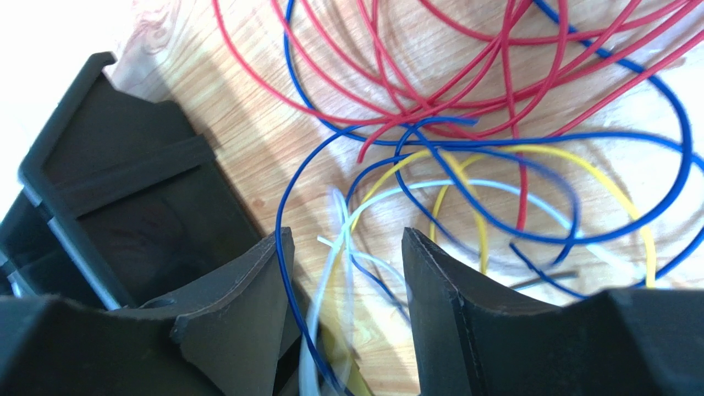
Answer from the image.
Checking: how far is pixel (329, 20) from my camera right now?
12.8 cm.
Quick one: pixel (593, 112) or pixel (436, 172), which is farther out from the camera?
Pixel (436, 172).
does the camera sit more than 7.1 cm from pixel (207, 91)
Yep.
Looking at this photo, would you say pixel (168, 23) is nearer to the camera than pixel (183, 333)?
Nope.
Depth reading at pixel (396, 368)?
20.3 cm.
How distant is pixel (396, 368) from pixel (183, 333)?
17.6 cm.
